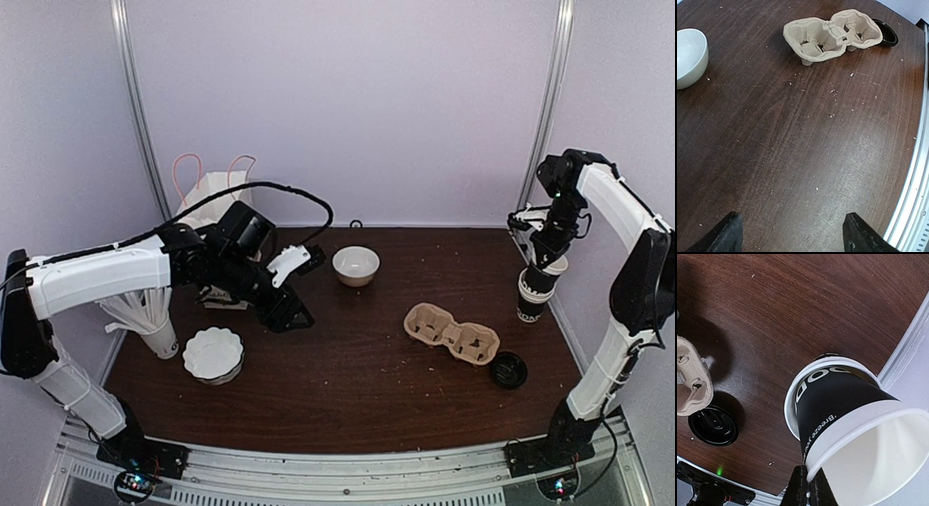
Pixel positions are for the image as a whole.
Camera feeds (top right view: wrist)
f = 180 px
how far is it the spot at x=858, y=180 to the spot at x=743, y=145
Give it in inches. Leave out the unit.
7.7
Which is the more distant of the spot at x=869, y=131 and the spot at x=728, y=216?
spot at x=869, y=131
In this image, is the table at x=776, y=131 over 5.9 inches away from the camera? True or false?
True.
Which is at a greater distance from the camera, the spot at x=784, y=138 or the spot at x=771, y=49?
spot at x=771, y=49
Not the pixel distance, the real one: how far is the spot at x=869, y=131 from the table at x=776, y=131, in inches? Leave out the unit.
6.4
